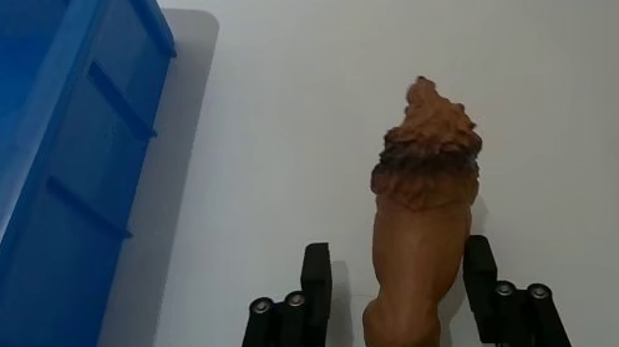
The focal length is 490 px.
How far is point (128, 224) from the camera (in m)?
0.198
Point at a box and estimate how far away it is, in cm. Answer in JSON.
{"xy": [62, 148], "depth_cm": 15.3}
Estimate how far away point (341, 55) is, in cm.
24.7
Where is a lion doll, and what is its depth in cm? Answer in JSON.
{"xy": [420, 233], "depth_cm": 14.3}
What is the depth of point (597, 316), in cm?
18.1
